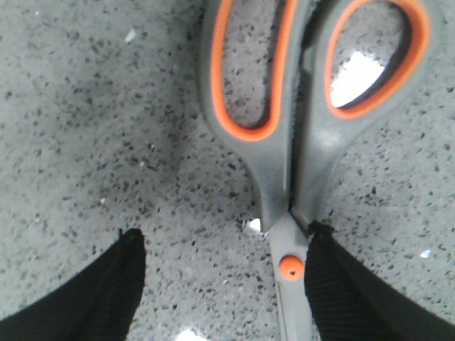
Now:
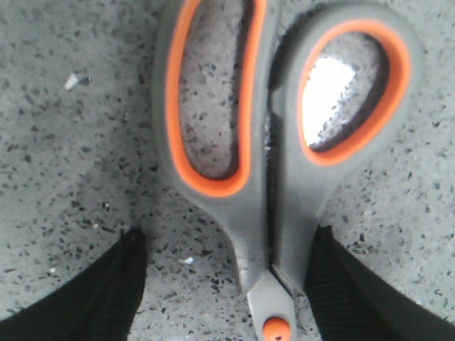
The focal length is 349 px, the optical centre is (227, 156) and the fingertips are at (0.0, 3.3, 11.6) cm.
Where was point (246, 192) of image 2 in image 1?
[273, 139]
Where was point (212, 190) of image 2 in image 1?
[243, 136]
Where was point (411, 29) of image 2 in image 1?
[433, 0]
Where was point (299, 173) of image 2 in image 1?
[322, 125]
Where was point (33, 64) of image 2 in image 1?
[101, 19]
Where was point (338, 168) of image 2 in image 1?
[356, 123]
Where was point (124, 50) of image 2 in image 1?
[177, 10]
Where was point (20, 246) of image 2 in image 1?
[77, 177]
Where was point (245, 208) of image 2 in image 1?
[272, 153]
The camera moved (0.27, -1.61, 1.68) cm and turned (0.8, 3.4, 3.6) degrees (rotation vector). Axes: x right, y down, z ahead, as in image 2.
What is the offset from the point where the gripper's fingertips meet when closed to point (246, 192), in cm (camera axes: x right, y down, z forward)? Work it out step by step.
Same point in image 1: (273, 139)
Lens distortion: small
With the camera's turn undone = (273, 139) rotated by (-0.8, -3.4, -3.6) degrees = (251, 142)
Parallax in y = 142 - 192 = -50 px
Pixels from centre = 142 - 156 = -14 px
Depth = (focal length · move down - pixels from centre · move ahead) / parallax = (349 · (-1.61) - (-14) · 1.68) / (-50) = (-561.89 - (-23.52)) / (-50) = -538.37 / (-50) = 10.8 cm
Right of the camera = (x - centre x) · depth / focal length = (246 - 227) · 10.8 / 349 = 0.6 cm
Down from the camera = (y - centre y) · depth / focal length = (192 - 156) · 10.8 / 349 = 1.1 cm
Offset = (right, down, depth) - fingertips = (0.6, 1.1, 10.8) - (0.0, 3.3, 11.6) = (0.6, -2.2, -0.8) cm
If I closed now, would that point be between the fingertips? no
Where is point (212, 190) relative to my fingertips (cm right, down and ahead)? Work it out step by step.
Same point in image 1: (243, 136)
Lens distortion: small
With the camera's turn undone = (243, 136) rotated by (-0.8, -3.4, -3.6) degrees = (221, 141)
Parallax in y = 141 - 190 = -49 px
Pixels from centre = 141 - 156 = -15 px
Depth = (focal length · move down - pixels from centre · move ahead) / parallax = (349 · (-1.61) - (-15) · 1.68) / (-49) = (-561.89 - (-25.2)) / (-49) = -536.69 / (-49) = 11.0 cm
Right of the camera = (x - centre x) · depth / focal length = (212 - 227) · 11.0 / 349 = -0.5 cm
Down from the camera = (y - centre y) · depth / focal length = (190 - 156) · 11.0 / 349 = 1.1 cm
Offset = (right, down, depth) - fingertips = (-0.5, 1.1, 11.0) - (0.0, 3.3, 11.6) = (-0.5, -2.2, -0.6) cm
If I closed now, would that point be between the fingertips? no
